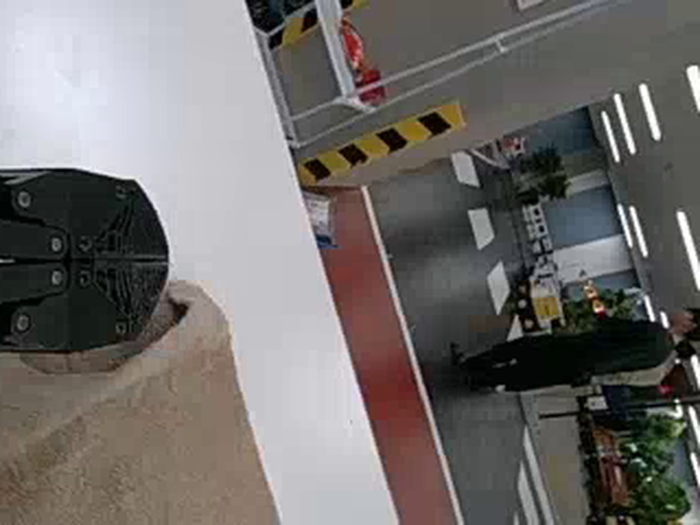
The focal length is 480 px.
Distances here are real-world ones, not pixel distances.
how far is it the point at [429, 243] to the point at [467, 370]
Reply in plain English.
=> That's roughly 1.19 m.
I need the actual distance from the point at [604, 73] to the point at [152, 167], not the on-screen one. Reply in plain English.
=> 2.02 m
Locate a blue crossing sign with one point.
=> I can't spot any blue crossing sign.
